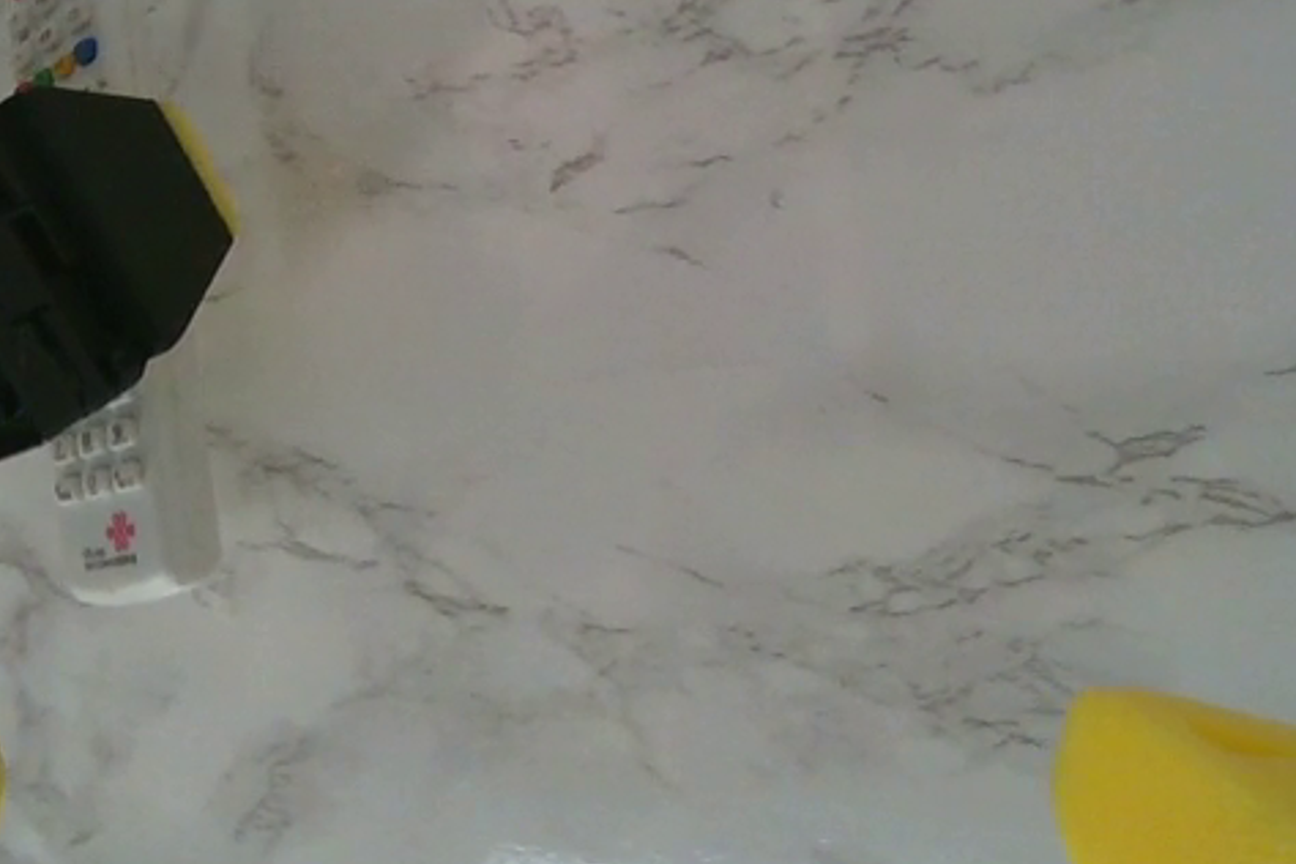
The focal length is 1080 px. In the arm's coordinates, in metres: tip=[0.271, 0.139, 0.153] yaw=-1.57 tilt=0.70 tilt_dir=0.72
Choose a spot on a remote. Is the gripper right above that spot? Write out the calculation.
Remote: pixel (135, 490)
Going straight down, the gripper lands at: (872, 547)
Error right in the image ≈ -0.157 m
Error up in the image ≈ 0.008 m
Image right, in the arm's axes = (cos(yaw), sin(yaw)) = (cos(-1.57), sin(-1.57)) = (0.001, -1.000)
Image up, in the arm's axes = (-sin(yaw), cos(yaw)) = (1.000, 0.001)
Move = error right × image right + error up × image up = -0.157 × (0.001, -1.000) + 0.008 × (1.000, 0.001) = (0.008, 0.157) m
Goal = tip + move = (0.271, 0.139) + (0.008, 0.157) = (0.279, 0.296) m
Distance to move = √(0.008² + 0.157²) = 0.157 m
Lined up (within 0.02 m)? 0.157 ≥ 0.02, so no
